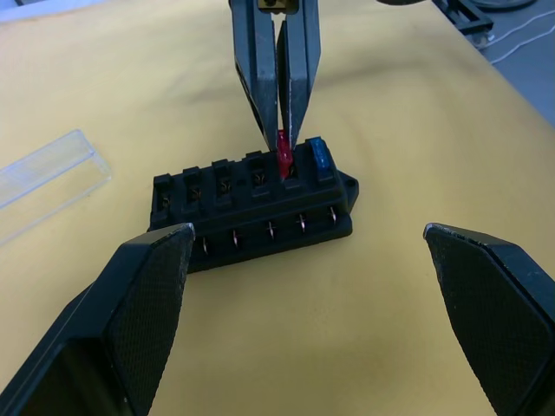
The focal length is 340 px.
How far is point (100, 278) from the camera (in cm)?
6.6
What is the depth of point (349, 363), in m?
0.128
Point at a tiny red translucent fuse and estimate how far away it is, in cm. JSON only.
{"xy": [284, 163], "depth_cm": 15.1}
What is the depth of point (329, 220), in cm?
15.6
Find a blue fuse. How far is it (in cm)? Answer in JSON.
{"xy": [322, 154], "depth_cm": 14.9}
